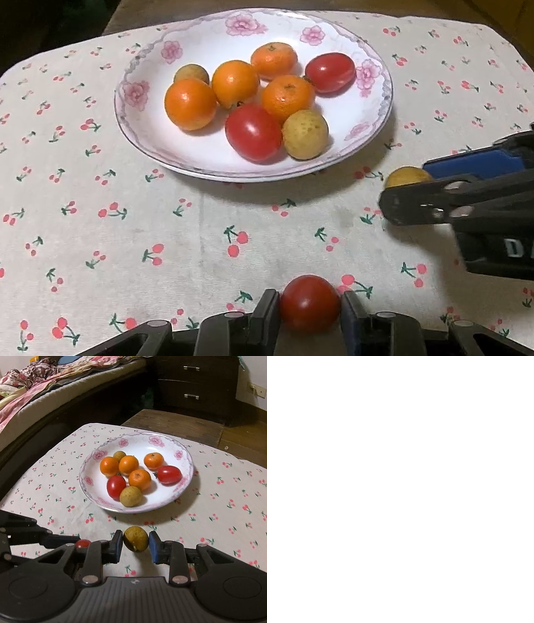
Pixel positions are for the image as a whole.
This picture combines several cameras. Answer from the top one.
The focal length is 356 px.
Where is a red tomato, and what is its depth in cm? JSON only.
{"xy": [309, 304], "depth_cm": 14.6}
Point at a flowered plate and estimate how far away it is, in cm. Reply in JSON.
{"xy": [361, 120], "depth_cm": 22.2}
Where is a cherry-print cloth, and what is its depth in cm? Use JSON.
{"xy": [77, 192], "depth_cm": 19.6}
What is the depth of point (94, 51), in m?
0.274
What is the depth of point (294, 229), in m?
0.201
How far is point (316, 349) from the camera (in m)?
0.169
